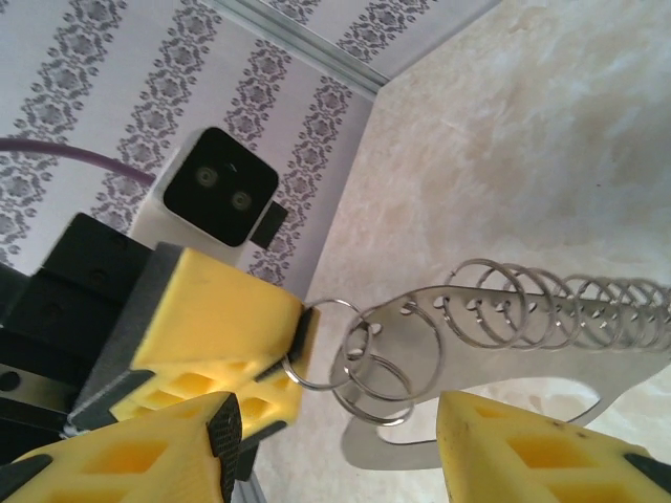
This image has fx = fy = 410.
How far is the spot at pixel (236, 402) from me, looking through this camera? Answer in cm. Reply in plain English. The range from the camera to the spot at pixel (236, 402) is 9.2 cm.
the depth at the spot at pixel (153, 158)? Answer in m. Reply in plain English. The spot at pixel (153, 158) sits 0.680 m from the camera.
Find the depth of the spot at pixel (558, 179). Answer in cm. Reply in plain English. The spot at pixel (558, 179) is at a depth of 31.9 cm.
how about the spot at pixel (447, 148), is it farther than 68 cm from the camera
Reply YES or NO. NO.
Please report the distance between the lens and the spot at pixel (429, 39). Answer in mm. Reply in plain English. From the viewpoint of this photo, the spot at pixel (429, 39) is 652 mm away.
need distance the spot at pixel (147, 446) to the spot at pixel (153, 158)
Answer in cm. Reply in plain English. The distance from the spot at pixel (147, 446) to the spot at pixel (153, 158) is 69.3 cm.
